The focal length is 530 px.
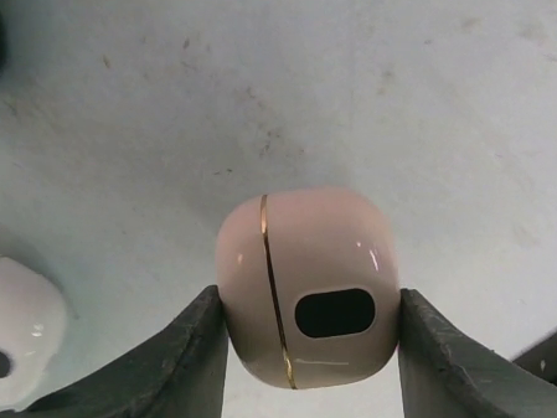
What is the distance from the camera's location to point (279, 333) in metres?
0.13

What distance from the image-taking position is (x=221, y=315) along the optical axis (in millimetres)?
130

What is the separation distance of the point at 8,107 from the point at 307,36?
98 millimetres

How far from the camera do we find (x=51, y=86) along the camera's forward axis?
174 mm

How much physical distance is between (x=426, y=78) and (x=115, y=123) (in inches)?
3.78

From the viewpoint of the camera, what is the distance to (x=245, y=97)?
16.3 cm

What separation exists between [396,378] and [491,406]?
4.74 inches

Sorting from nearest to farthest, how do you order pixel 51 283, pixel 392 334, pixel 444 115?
pixel 392 334 < pixel 444 115 < pixel 51 283

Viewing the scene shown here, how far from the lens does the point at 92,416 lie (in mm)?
66

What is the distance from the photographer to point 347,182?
165 mm

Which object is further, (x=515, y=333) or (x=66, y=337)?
(x=66, y=337)

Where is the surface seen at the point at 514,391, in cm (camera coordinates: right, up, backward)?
(3.5, -2.7, -7.5)

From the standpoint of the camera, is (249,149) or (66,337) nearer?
(249,149)

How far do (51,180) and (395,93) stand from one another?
115mm

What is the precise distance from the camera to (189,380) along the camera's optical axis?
0.09m

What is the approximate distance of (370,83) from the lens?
0.15 meters

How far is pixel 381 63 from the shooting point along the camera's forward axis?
153mm

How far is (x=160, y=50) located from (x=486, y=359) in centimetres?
12.6

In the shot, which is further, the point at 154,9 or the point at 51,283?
the point at 51,283

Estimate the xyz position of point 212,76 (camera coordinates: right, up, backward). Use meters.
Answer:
(-0.019, 0.039, -0.163)

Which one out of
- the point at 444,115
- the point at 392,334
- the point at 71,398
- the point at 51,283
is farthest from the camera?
the point at 51,283

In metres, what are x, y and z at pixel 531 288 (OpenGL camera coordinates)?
(0.081, -0.025, -0.163)

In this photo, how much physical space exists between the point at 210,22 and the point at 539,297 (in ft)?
0.43
